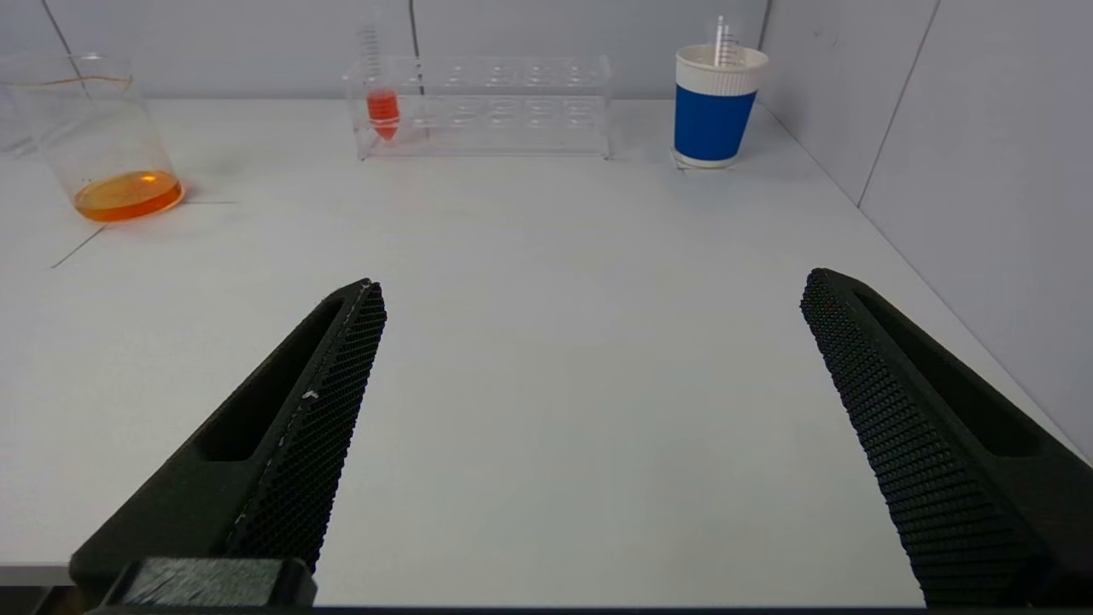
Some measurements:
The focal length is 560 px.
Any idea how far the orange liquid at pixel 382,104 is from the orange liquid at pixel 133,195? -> approx. 0.210 m
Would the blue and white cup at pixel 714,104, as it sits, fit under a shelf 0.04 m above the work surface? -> no
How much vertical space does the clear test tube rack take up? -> approx. 0.040 m
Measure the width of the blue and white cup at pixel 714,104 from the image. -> approx. 0.062 m
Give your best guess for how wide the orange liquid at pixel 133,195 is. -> approx. 0.033 m
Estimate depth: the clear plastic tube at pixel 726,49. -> approx. 0.493 m
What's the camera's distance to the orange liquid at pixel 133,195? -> approx. 0.421 m
